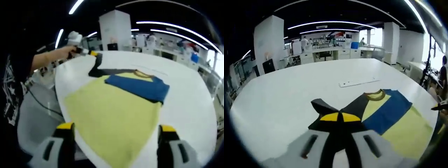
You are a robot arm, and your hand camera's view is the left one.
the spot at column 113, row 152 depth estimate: 5.0in.
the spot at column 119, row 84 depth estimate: 13.4in.
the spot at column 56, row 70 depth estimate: 34.0in.
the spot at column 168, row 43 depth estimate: 140.4in.
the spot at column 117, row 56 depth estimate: 34.3in.
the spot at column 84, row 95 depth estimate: 12.0in.
